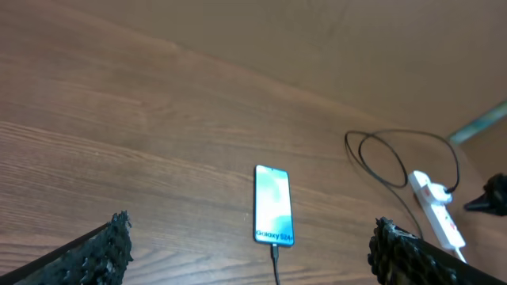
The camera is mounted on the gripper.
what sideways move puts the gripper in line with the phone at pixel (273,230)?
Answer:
Right: 0.034 m.
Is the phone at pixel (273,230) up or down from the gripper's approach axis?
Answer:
Down.
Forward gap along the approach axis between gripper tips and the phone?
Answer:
0.267 m.
